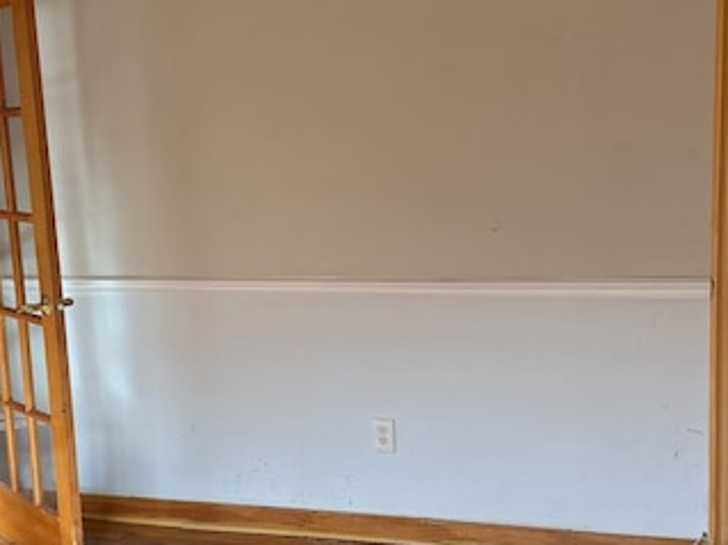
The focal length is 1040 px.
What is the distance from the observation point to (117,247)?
3.66 m

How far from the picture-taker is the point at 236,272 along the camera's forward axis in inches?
140

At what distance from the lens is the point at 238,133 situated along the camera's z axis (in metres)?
3.46

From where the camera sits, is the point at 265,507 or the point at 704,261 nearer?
the point at 704,261

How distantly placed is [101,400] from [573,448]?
1.71 meters

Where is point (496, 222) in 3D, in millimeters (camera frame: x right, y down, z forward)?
(414, -157, 3256)

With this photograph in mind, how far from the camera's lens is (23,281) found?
354 centimetres

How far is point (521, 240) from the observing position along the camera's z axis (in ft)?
10.6

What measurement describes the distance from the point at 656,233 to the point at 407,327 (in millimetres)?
838

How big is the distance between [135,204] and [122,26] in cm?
60

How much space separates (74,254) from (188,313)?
19.1 inches

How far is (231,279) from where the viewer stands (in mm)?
3552

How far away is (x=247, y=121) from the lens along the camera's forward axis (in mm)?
3449

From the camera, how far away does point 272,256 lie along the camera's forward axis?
11.5ft

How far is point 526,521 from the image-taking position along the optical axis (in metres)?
3.37

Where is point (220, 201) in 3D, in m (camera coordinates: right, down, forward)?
(-0.49, -0.24, 3.53)

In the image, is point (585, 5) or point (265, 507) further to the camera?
point (265, 507)

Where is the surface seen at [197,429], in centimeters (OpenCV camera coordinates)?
(-59, 56, 368)

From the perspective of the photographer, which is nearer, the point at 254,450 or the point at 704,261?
the point at 704,261

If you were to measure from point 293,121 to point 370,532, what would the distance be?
4.63 ft

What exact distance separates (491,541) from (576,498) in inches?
12.6
